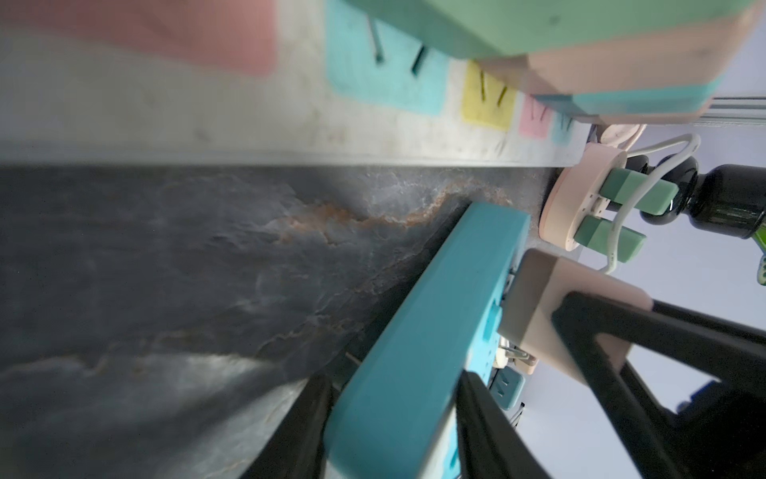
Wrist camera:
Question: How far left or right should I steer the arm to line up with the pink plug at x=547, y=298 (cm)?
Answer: right: 6 cm

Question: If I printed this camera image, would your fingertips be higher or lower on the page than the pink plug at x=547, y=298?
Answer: lower

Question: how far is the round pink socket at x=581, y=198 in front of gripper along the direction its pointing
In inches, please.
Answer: 6 in

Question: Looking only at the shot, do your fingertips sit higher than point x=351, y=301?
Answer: no

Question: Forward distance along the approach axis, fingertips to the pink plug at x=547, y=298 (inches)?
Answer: 1 in

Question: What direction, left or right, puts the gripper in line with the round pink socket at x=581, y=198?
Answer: right

